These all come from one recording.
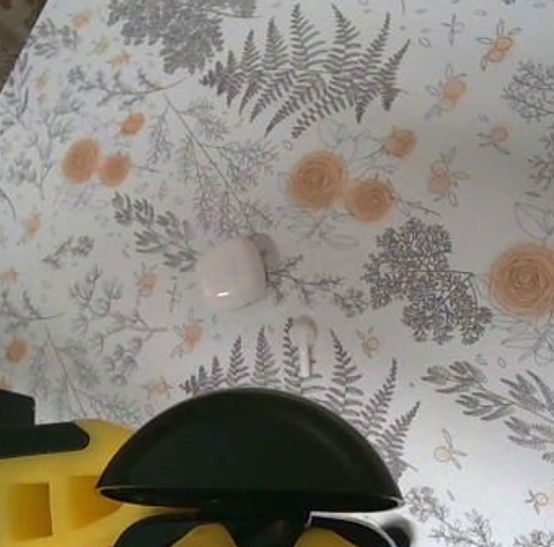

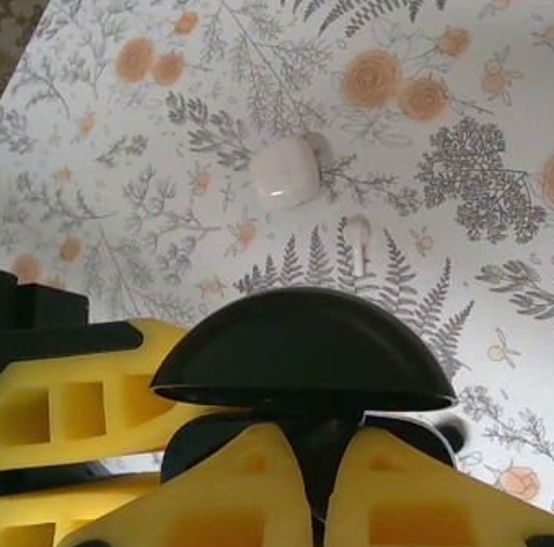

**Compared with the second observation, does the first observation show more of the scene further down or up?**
Up

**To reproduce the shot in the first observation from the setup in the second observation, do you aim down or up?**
Up

